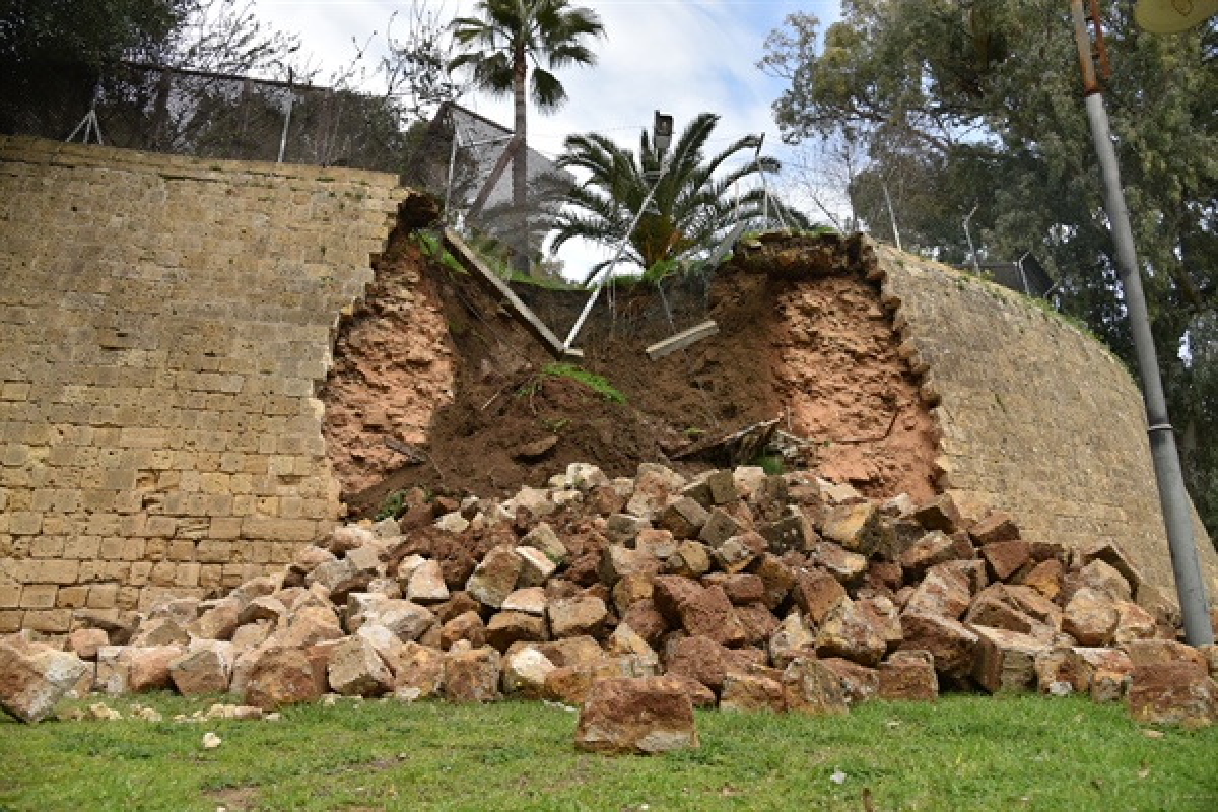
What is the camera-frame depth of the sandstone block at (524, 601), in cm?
677.7
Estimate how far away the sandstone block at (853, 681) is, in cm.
563.3
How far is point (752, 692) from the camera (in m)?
5.316
